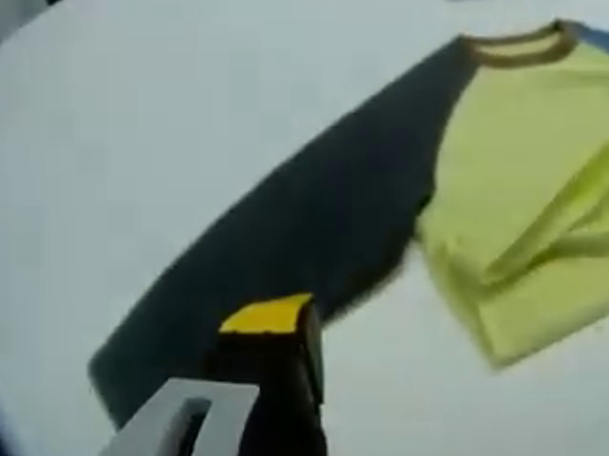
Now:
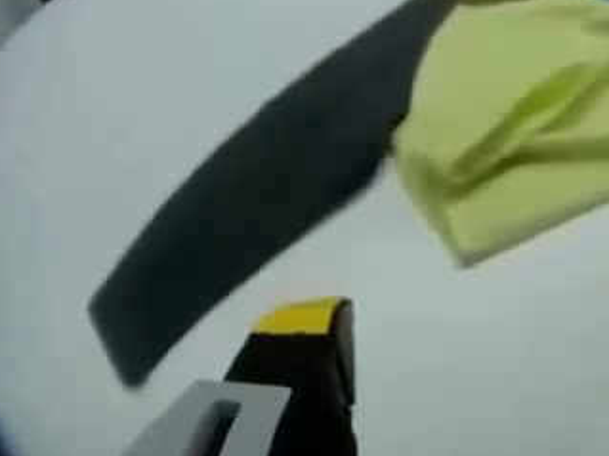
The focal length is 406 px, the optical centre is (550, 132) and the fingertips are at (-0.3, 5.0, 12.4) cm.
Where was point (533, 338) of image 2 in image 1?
[569, 438]
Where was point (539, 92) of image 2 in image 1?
[573, 178]
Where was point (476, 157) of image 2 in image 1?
[510, 256]
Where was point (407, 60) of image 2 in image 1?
[430, 130]
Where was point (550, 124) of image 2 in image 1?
[585, 216]
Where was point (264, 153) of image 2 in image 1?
[278, 228]
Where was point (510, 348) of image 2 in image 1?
[546, 448]
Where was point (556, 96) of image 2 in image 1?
[590, 182]
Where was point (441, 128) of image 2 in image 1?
[472, 219]
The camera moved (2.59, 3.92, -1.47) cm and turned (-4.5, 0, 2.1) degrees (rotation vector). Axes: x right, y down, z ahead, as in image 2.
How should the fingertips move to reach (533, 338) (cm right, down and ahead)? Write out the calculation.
In image 1: (569, 438)
Lens distortion: too large to triangulate
Estimated depth ≈ 20.1 cm
Right of the camera ≈ -0.9 cm
Down from the camera ≈ 11.2 cm
From the fingertips = (right, down, depth) − fingertips = (-0.9, 11.2, 20.1) − (-0.3, 5.0, 12.4) = (-0.6, 6.2, 7.7) cm
Between the fingers? no
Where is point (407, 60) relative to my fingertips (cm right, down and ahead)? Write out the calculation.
In image 1: (430, 130)
Lens distortion: too large to triangulate
Estimated depth ≈ 33.2 cm
Right of the camera ≈ -12.4 cm
Down from the camera ≈ -6.3 cm
From the fingertips = (right, down, depth) − fingertips = (-12.4, -6.3, 33.2) − (-0.3, 5.0, 12.4) = (-12.1, -11.3, 20.8) cm
Between the fingers? no
